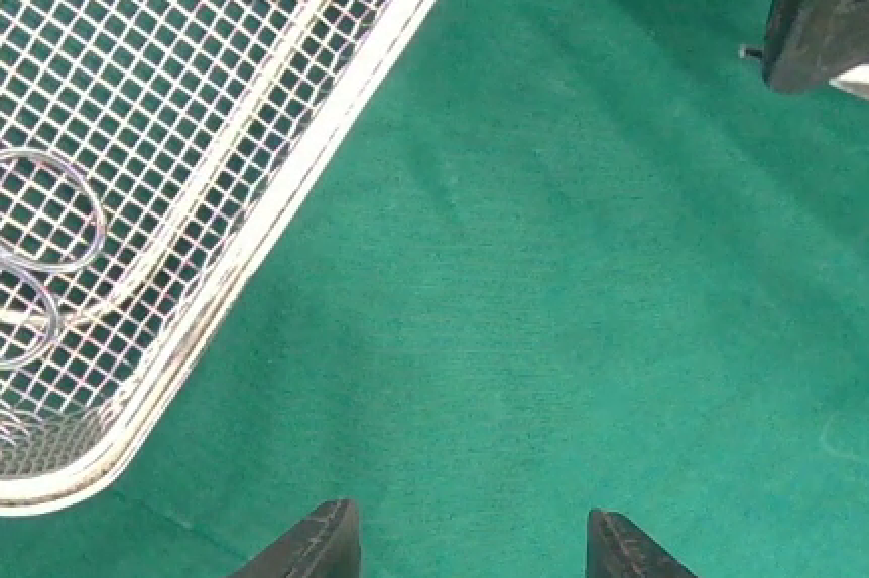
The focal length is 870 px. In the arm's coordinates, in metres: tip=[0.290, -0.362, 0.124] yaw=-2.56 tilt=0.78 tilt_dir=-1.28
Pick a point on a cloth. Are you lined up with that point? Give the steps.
Cloth: pixel (611, 299)
Where the gripper would land if it went straight down: (374, 436)
Gap right in the picture ≈ 0.071 m
Gap up in the picture ≈ 0.039 m
Picture right, in the arm's axes = (cos(yaw), sin(yaw)) = (cos(-2.56), sin(-2.56)) = (-0.836, -0.549)
Picture up, in the arm's axes = (-sin(yaw), cos(yaw)) = (0.549, -0.836)
Move = gap right * picture right + gap up * picture up = 0.071 * (-0.836, -0.549) + 0.039 * (0.549, -0.836) = (-0.038, -0.072) m
New position = tip + move = (0.290, -0.362) + (-0.038, -0.072) = (0.252, -0.434) m
Length of the move = sqrt((-0.038)^2 + (-0.072)^2) = 0.081 m
Lined up (within 0.02 m)? 0.081 >= 0.02, so no
